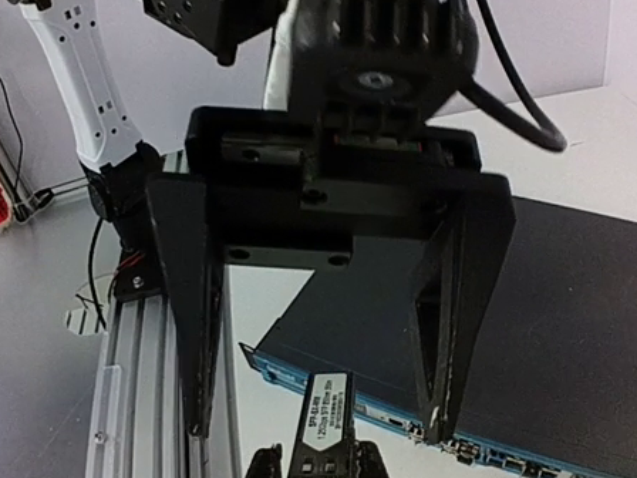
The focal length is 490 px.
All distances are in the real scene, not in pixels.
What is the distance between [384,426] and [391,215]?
0.277 metres

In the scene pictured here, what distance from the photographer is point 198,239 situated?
0.460 ft

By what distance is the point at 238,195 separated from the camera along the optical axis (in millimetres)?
171

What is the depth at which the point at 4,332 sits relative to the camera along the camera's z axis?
53.8cm

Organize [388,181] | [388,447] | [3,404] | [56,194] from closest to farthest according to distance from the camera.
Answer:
[388,181]
[388,447]
[3,404]
[56,194]

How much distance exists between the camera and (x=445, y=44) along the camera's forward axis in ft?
0.277

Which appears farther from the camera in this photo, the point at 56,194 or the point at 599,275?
the point at 56,194

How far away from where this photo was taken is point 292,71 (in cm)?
10.0

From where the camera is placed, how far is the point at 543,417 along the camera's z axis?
326 millimetres

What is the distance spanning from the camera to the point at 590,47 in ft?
2.439

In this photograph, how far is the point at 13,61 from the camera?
59.3 centimetres

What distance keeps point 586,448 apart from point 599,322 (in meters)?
0.122

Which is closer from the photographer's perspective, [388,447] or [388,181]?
[388,181]

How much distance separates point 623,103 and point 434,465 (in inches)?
27.67

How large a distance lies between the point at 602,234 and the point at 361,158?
0.411 m

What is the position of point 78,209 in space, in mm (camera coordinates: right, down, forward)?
(-386, -45, 723)

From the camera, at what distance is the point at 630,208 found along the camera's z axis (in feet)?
1.736

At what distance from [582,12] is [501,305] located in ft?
1.982

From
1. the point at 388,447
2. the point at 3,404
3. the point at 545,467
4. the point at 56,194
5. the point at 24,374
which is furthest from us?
the point at 56,194

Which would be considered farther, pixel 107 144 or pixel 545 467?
pixel 107 144

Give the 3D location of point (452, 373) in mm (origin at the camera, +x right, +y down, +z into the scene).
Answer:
(41, 41, 143)

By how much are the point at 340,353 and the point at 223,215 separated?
0.838 ft

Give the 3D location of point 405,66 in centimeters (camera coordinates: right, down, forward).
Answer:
(1.7, -3.4, 9.1)
